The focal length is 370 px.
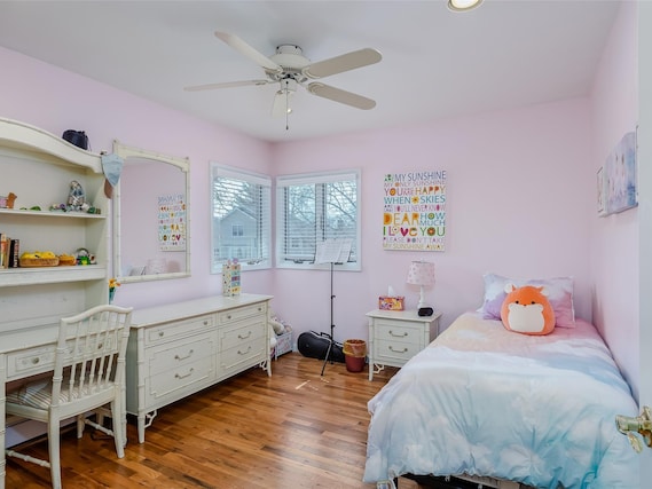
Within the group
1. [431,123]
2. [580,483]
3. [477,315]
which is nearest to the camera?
[580,483]

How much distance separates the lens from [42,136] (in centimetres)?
225

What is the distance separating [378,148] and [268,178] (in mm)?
1404

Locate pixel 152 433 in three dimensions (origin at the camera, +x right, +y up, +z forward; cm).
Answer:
(-119, -131, 259)

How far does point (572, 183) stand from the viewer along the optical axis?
3.14m

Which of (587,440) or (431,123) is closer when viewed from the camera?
(587,440)

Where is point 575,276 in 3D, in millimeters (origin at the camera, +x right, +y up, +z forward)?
(2109, -270, 3137)

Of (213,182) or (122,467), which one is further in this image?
(213,182)

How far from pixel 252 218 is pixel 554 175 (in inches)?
121

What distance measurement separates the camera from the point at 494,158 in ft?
11.3

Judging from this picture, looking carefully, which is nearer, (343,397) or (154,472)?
(154,472)

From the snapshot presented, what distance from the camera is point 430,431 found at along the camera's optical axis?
171 centimetres

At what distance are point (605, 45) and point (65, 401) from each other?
3.77m

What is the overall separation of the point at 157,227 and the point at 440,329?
110 inches

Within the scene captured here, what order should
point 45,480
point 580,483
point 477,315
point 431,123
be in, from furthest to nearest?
point 431,123 → point 477,315 → point 45,480 → point 580,483

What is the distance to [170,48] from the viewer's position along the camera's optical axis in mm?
2310

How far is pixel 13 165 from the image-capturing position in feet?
7.64

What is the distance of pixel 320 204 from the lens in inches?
172

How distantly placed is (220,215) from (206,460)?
7.67 feet

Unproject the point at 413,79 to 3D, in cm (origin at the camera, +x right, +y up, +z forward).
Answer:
(64, 122, 275)

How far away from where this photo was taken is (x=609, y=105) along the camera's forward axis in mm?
2275

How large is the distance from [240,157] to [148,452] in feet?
9.49

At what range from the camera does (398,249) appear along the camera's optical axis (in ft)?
12.8
